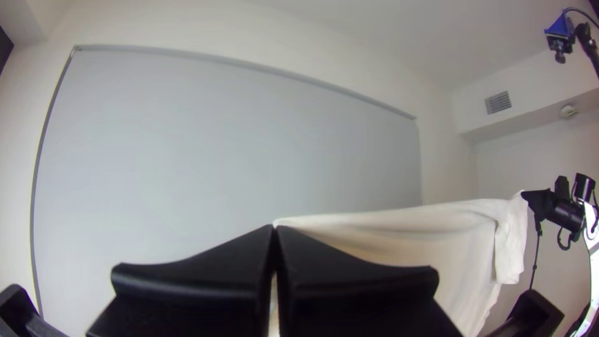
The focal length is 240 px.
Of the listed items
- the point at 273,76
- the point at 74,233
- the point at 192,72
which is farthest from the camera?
the point at 273,76

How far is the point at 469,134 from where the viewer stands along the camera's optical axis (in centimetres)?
156.2

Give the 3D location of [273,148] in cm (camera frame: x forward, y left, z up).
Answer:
(90.4, 9.8, 7.5)

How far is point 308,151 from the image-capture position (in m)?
0.962

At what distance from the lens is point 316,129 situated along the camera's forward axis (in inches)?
39.23

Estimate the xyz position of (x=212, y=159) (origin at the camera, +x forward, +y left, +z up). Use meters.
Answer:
(0.806, 0.306, 0.031)

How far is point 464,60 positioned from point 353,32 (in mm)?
844

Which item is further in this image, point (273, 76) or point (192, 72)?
point (273, 76)

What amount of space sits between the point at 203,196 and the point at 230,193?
0.318 ft

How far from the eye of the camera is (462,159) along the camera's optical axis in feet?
4.964

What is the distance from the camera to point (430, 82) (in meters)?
1.495

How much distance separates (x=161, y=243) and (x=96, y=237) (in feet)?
0.843

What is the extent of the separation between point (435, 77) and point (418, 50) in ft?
1.171

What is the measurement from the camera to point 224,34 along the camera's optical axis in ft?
2.953

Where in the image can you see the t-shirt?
[428,237]

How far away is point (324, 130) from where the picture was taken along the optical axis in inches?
39.92

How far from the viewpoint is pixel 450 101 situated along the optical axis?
159.3cm

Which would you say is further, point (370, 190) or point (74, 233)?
point (370, 190)
